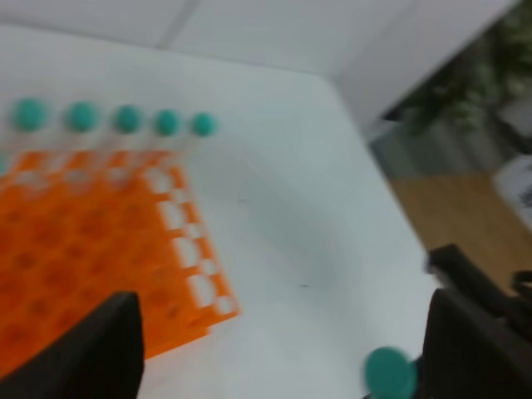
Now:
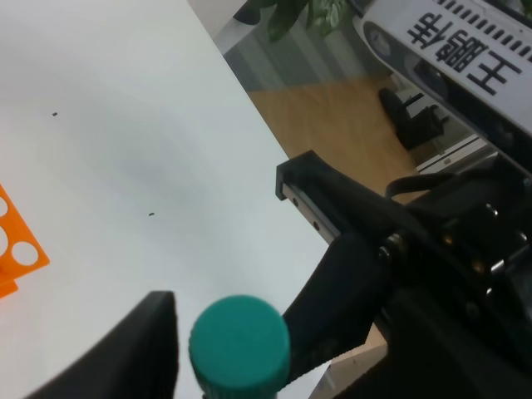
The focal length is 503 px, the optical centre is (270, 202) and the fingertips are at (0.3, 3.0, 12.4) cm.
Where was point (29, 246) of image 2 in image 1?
[229, 299]
